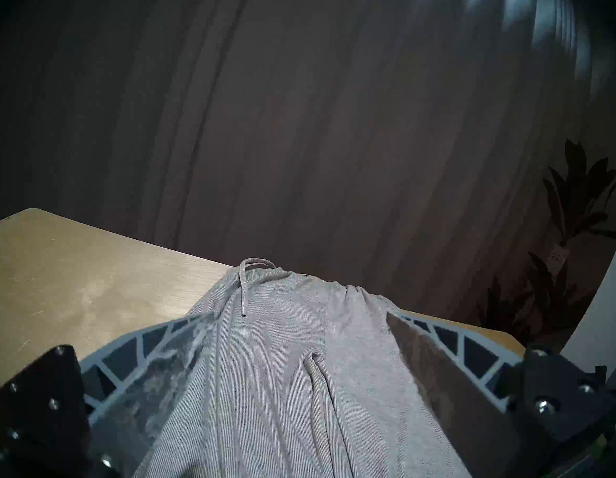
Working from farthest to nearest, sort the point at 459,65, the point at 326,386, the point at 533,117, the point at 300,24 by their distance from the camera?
the point at 533,117 → the point at 459,65 → the point at 300,24 → the point at 326,386

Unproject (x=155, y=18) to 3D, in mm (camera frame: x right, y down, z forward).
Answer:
(-574, -833, 785)

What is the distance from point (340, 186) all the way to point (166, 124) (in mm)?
738

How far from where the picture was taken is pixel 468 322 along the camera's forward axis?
1391 mm

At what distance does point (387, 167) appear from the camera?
108.7 centimetres

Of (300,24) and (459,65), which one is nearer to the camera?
(300,24)

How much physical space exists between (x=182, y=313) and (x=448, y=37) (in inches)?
53.59

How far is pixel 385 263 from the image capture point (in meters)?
1.232

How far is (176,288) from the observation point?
353 mm

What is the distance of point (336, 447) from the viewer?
0.207 meters

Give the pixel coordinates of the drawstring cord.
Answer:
[242,292]

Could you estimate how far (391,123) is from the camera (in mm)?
1031

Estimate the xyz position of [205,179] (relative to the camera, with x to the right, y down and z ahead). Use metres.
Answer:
(-0.419, -0.245, 1.027)

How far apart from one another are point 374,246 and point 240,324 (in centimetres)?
96.0

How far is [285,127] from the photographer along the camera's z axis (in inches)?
39.33

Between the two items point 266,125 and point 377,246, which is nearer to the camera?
point 266,125

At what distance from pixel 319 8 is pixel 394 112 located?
0.502 metres

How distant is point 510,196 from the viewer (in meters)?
1.166
